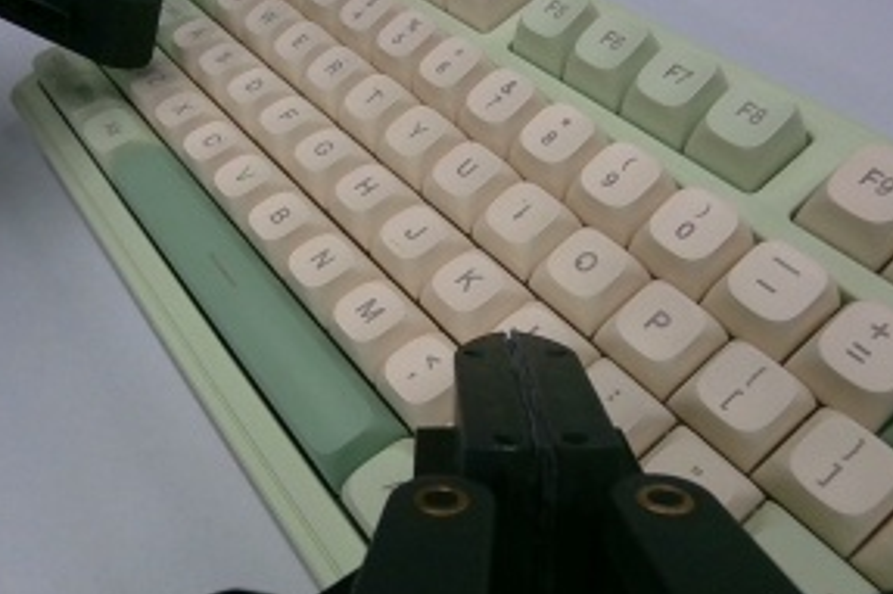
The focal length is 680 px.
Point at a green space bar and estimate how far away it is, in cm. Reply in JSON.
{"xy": [337, 418], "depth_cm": 12.9}
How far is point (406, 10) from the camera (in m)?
0.18
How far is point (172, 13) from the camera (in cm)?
21.4
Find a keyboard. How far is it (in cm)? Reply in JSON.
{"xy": [412, 160], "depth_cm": 15.9}
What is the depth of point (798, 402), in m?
0.11
